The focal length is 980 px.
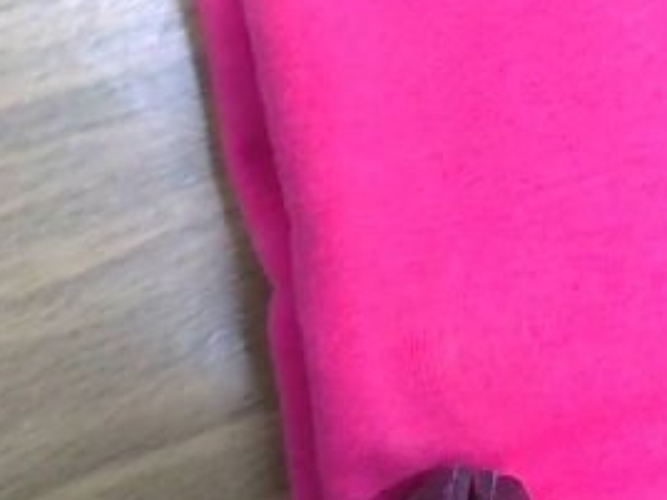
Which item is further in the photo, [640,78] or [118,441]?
[640,78]

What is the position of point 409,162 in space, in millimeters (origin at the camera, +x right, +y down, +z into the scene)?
(12, -13, 147)

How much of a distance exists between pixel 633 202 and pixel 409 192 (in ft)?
0.140

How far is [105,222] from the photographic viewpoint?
0.430ft

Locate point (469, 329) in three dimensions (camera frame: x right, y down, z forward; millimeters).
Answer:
(21, 12, 151)

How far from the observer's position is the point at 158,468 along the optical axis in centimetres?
13.4

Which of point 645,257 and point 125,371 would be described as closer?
point 125,371

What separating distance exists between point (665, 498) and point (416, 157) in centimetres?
7.7

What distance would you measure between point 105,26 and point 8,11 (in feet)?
0.035

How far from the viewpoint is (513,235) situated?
15.5cm

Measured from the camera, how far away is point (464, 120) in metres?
0.151

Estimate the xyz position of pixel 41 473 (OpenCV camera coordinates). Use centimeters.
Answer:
(-3.7, 2.9, 12.9)

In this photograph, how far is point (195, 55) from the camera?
0.135 m

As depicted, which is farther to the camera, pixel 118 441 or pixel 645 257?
pixel 645 257

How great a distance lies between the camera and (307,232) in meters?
0.140

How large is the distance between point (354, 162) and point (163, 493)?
0.053 metres

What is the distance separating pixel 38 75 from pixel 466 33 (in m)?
0.060

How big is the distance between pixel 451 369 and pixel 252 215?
3.8 centimetres

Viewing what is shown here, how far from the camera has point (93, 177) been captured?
0.131 meters

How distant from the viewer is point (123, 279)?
13.2 cm

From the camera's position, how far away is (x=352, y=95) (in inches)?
5.61
